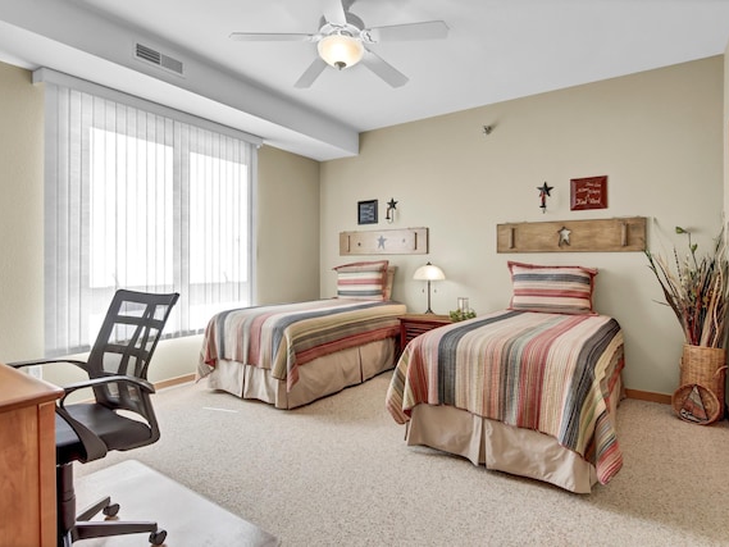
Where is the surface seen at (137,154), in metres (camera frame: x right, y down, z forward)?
(-1.92, -1.01, 3.70)

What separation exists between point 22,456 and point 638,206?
422 centimetres

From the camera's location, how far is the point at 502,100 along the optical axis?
4.32 metres

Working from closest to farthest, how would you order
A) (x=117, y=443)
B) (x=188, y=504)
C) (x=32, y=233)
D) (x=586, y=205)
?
(x=117, y=443) → (x=188, y=504) → (x=32, y=233) → (x=586, y=205)

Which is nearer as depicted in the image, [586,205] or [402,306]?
[586,205]

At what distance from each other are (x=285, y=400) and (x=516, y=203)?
2.83 m

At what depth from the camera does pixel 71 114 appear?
10.8 feet

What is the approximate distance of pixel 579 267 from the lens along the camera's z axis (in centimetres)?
385

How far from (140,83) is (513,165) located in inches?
131

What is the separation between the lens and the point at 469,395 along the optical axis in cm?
242

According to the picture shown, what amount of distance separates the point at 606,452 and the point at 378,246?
3553 millimetres

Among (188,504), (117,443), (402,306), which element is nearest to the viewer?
(117,443)

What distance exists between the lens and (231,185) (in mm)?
4560

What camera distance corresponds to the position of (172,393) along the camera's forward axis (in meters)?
3.82

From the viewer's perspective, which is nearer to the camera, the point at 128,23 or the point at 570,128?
the point at 128,23

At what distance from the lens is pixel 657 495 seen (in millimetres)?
2128

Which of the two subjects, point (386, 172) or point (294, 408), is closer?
point (294, 408)

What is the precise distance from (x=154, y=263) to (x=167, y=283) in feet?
0.74

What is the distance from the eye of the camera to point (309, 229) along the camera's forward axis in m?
5.63

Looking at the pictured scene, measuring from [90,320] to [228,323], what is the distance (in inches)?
40.8

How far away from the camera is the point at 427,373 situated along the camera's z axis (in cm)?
258

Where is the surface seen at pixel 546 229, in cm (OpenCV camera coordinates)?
(170, -41, 408)

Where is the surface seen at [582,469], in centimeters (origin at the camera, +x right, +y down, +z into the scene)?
(104, 93, 208)
